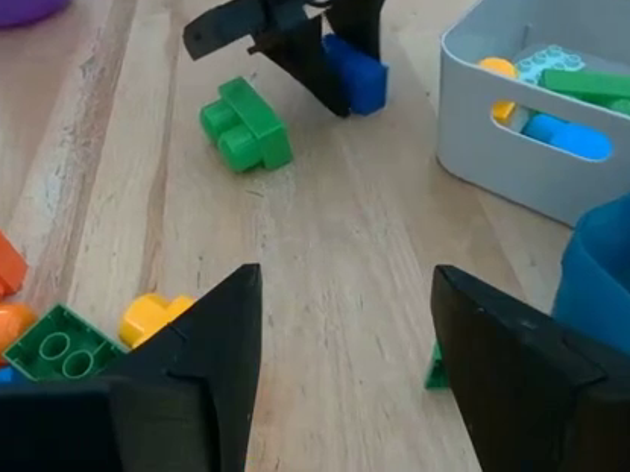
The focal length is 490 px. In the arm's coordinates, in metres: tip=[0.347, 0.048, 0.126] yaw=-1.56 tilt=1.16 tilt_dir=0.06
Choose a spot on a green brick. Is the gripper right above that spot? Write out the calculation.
Green brick: at (245, 126)
Where the gripper would land: below the picture
Gap right in the picture ≈ -0.057 m
Gap up in the picture ≈ 0.184 m
Picture right, in the arm's axes = (cos(yaw), sin(yaw)) = (cos(-1.56), sin(-1.56)) = (0.011, -1.000)
Picture up, in the arm's axes = (-sin(yaw), cos(yaw)) = (1.000, 0.011)
Move = gap right * picture right + gap up * picture up = -0.057 * (0.011, -1.000) + 0.184 * (1.000, 0.011) = (0.183, 0.059) m
New position = tip + move = (0.347, 0.048) + (0.183, 0.059) = (0.530, 0.107) m
Length of the move = sqrt(0.183^2 + 0.059^2) = 0.192 m
Lined up (within 0.02 m)? 0.192 >= 0.02, so no
